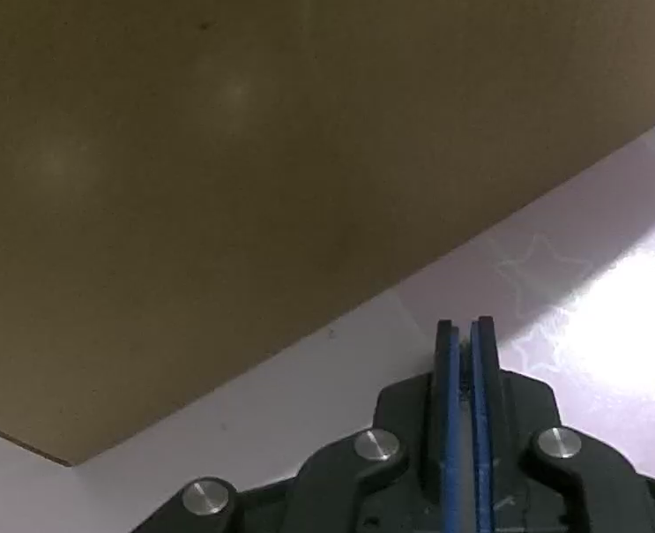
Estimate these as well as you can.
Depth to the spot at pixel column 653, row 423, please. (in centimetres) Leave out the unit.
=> 10.6
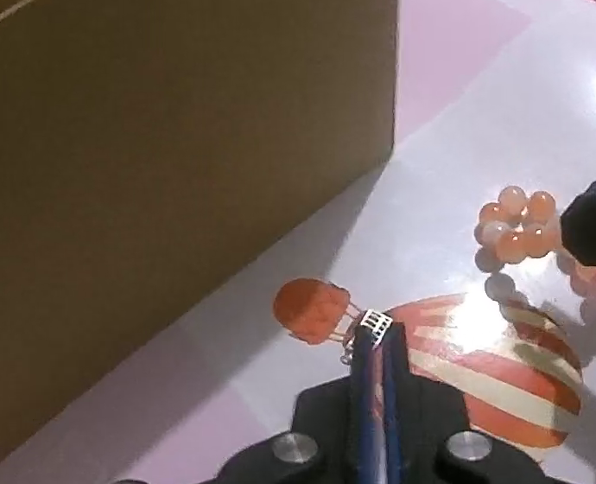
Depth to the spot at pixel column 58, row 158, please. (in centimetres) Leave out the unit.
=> 9.7
